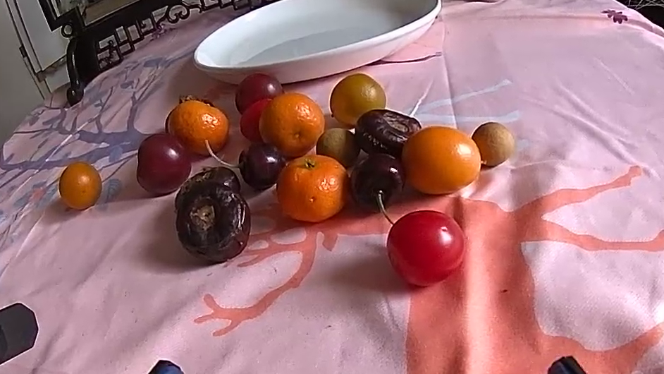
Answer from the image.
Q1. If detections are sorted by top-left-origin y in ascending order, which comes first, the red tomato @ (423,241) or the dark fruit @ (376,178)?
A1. the dark fruit

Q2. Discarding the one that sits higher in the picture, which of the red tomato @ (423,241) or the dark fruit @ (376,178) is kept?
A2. the red tomato

